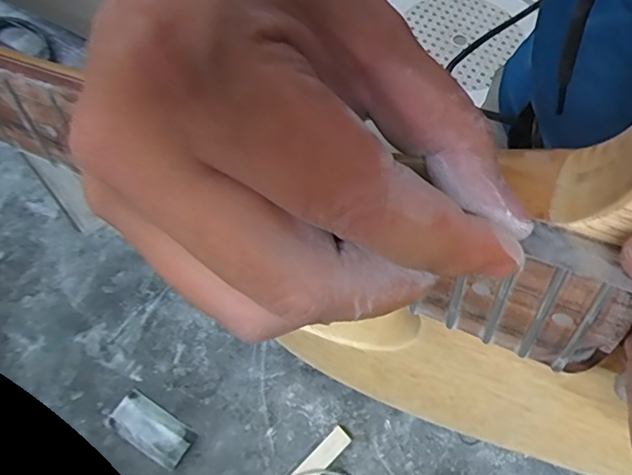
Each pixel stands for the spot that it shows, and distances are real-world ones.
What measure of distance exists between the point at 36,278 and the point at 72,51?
0.189 m

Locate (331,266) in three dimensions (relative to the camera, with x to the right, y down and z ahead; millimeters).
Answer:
(4, 6, 107)

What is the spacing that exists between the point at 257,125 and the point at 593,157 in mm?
103

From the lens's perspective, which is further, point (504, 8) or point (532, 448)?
point (504, 8)

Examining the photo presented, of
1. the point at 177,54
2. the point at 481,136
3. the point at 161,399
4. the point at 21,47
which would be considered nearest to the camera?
the point at 177,54

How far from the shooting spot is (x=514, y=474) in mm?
260

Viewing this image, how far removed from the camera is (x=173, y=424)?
0.286 metres

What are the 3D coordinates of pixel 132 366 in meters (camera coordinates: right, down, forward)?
(-0.100, 0.070, 0.304)

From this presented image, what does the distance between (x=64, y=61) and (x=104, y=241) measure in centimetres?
16.9

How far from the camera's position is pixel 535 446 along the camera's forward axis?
227mm

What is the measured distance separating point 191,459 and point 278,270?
211mm

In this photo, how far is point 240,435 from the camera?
28.2 centimetres

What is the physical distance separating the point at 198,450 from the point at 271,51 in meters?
0.242

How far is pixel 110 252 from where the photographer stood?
13.16 inches

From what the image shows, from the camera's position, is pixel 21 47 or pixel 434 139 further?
pixel 21 47

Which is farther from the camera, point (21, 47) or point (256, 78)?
point (21, 47)

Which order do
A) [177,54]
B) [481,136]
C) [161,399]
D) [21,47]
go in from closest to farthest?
[177,54]
[481,136]
[161,399]
[21,47]

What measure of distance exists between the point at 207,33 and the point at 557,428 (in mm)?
200

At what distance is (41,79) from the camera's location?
0.193 m

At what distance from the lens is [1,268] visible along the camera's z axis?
0.336 metres

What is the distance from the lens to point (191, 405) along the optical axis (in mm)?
293

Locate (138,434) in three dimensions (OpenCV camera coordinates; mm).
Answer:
(-90, 101, 284)

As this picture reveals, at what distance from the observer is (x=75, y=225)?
0.343 m
